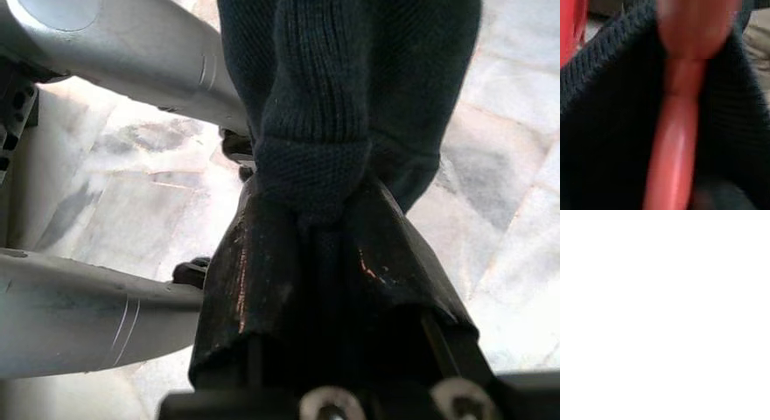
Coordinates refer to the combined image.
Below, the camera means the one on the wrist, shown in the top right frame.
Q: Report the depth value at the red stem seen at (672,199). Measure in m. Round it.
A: Its depth is about 0.07 m.
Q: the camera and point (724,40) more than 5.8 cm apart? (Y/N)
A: Y.
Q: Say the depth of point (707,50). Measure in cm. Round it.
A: Roughly 7 cm from the viewpoint.
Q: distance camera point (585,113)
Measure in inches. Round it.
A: Its depth is about 3 in.
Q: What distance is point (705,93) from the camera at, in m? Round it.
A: Close to 0.08 m.
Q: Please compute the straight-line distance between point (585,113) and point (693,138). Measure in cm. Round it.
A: I'd say 2 cm.
